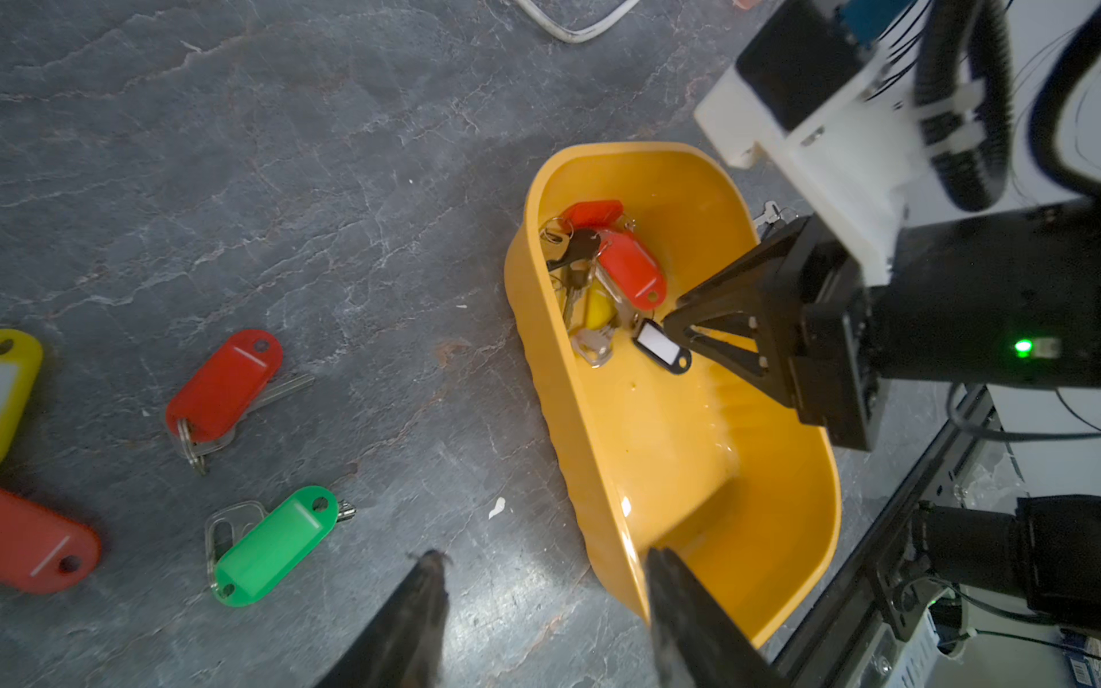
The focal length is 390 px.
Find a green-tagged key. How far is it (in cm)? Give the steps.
Position in the image: (296, 526)
Opposite edges: (256, 526), (295, 566)
Apparent size = √((295 − 256)² + (566 − 526)²) = 56 px
True size ≈ 2.2 cm
Depth = focal length × true size ÷ apparent size = 390 × 2.2 ÷ 56 = 15.3 cm
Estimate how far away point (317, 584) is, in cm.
16.6
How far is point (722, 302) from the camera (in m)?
0.184
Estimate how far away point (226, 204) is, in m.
0.177
